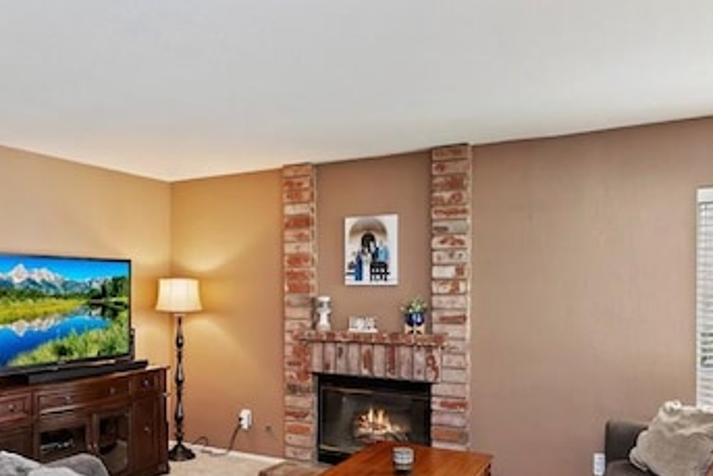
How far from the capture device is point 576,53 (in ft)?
9.49

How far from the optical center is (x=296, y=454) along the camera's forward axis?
5.05 metres

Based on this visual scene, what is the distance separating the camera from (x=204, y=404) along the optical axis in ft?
18.2

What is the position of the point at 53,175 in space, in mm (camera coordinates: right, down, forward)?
(-2212, -452, 4582)

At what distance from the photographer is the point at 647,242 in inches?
162

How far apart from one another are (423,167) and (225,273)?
192 cm

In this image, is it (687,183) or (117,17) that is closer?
(117,17)

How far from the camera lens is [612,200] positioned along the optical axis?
4.21 m

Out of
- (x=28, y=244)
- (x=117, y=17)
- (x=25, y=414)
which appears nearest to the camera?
(x=117, y=17)

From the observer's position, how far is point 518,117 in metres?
3.92

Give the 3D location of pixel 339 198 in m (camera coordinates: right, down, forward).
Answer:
(-0.14, -0.30, 5.07)

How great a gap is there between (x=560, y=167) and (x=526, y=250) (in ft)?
1.86

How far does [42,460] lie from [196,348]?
1.93 metres

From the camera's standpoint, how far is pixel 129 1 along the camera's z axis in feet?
7.27

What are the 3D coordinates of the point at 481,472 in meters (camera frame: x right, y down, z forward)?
(0.64, 1.22, 3.40)

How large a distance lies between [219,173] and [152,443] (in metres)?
2.26

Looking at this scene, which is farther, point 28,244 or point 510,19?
point 28,244

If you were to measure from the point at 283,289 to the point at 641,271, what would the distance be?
2.55 meters

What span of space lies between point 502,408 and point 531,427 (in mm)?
212

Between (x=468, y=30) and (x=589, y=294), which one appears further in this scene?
(x=589, y=294)

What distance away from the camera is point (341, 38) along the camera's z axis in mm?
2635

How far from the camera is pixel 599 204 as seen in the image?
13.9 feet

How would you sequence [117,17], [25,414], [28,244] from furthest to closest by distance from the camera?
[28,244] → [25,414] → [117,17]
